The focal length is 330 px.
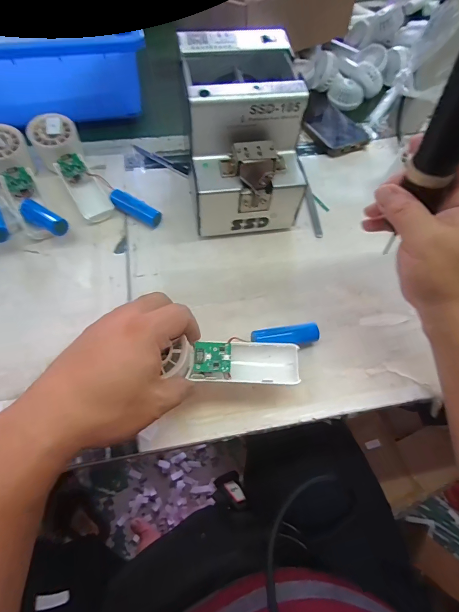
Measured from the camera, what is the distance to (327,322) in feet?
1.256

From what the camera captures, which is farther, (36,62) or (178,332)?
(36,62)

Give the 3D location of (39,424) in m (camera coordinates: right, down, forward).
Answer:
(-0.113, 0.071, 0.198)

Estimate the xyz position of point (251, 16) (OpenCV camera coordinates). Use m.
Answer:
(0.033, -0.437, 0.501)

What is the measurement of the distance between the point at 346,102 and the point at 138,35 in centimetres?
35.4

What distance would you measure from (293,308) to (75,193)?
0.313m

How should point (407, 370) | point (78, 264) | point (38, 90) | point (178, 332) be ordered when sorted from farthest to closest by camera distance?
point (38, 90)
point (78, 264)
point (407, 370)
point (178, 332)

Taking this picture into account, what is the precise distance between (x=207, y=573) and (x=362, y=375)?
0.255m

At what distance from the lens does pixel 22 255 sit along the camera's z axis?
0.399m

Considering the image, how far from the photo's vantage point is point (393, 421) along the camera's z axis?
812 millimetres

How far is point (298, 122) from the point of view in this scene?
0.362 meters

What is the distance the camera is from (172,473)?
93.7 centimetres

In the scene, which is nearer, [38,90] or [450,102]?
[450,102]

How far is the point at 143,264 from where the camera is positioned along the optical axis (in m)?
0.406

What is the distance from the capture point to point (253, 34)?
0.374 meters

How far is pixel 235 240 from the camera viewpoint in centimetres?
42.9

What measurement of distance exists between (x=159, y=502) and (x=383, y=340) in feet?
2.674

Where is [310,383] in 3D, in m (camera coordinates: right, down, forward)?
(0.084, 0.081, 0.346)

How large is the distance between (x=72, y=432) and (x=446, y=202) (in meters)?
0.329

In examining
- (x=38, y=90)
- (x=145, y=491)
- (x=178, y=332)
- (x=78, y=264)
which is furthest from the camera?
(x=145, y=491)

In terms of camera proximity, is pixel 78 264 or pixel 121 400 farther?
pixel 78 264

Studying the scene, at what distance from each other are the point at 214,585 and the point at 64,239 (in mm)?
411

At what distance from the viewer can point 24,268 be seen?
15.52 inches
